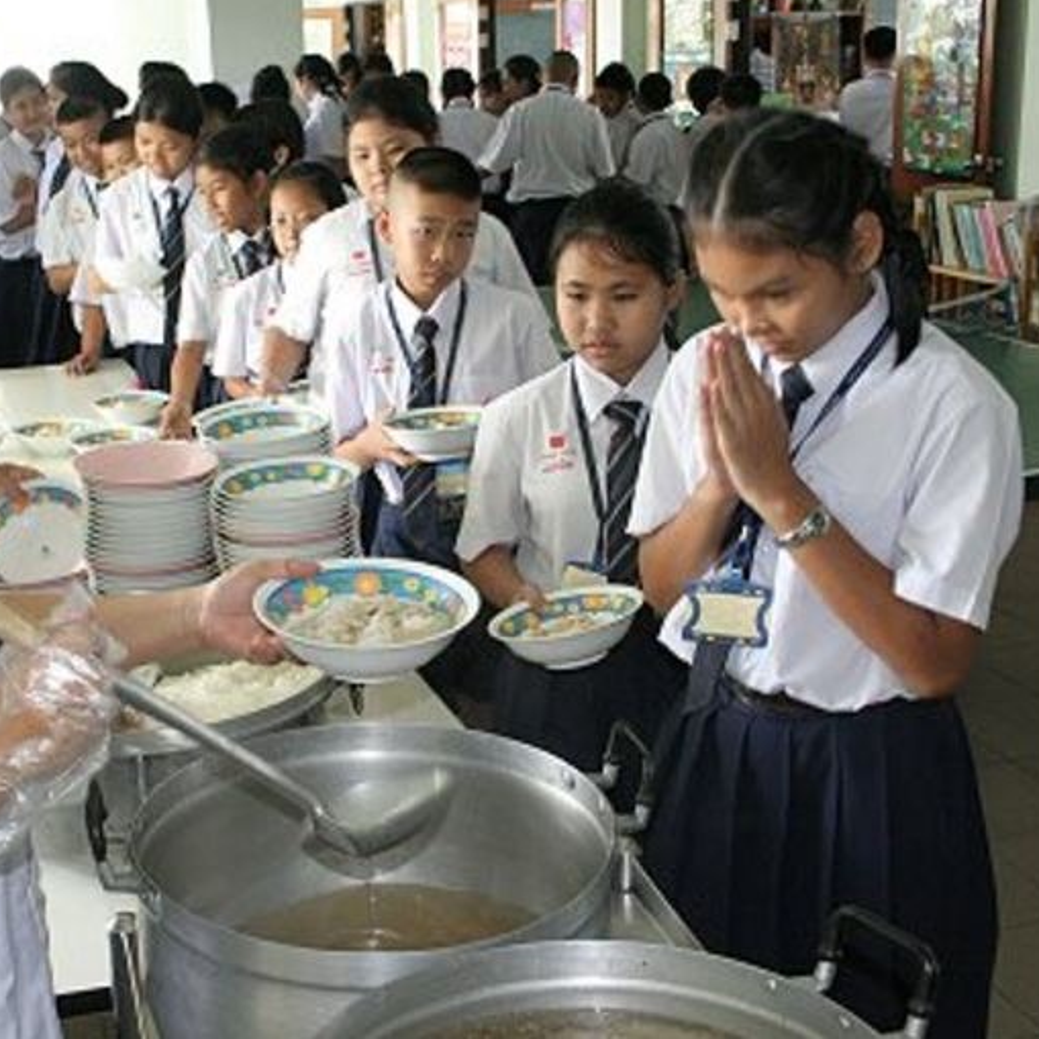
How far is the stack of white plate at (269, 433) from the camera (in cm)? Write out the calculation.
Opposite edges: (196, 438), (326, 418)
Physical size ≈ 21.7 cm
Apparent size = √((326 - 196)² + (438 - 418)²) = 132 px
Focal length ≈ 1480 px
Depth = focal length · physical size / apparent size = 1480 · 21.7 / 132 = 243.3 cm
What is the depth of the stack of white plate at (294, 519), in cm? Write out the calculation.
Opposite edges: (211, 511), (358, 511)
Physical size ≈ 19.8 cm
Apparent size = 358 - 211 = 147 px
Depth = focal length · physical size / apparent size = 1480 · 19.8 / 147 = 199.3 cm
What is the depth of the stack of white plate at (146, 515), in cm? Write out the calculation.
Opposite edges: (146, 439), (146, 591)
Physical size ≈ 21.0 cm
Apparent size = 591 - 439 = 152 px
Depth = focal length · physical size / apparent size = 1480 · 21.0 / 152 = 204.5 cm
